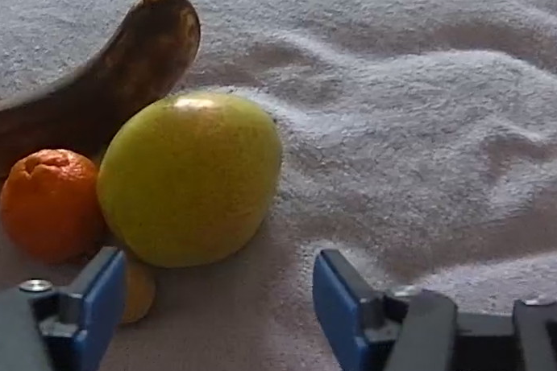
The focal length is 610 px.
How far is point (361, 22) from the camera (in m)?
0.303
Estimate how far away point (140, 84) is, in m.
0.264
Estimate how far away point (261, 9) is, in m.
0.326
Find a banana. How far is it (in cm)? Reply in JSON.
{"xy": [78, 113], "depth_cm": 26.4}
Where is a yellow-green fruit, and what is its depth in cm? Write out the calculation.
Position in the image: (190, 171)
Opposite edges: (97, 179), (277, 179)
Size in pixels = 277 - 97 = 180 px
Physical size ≈ 6.4 cm
Depth = focal length × physical size / size in pixels = 610 × 6.4 / 180 = 21.7 cm
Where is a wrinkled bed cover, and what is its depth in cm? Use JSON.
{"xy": [553, 29], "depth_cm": 27.8}
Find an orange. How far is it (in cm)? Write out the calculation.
Position in the image: (51, 215)
Opposite edges: (42, 150), (58, 262)
Size in pixels = √((58 - 42)² + (262 - 150)²) = 113 px
Physical size ≈ 4.5 cm
Depth = focal length × physical size / size in pixels = 610 × 4.5 / 113 = 24.3 cm
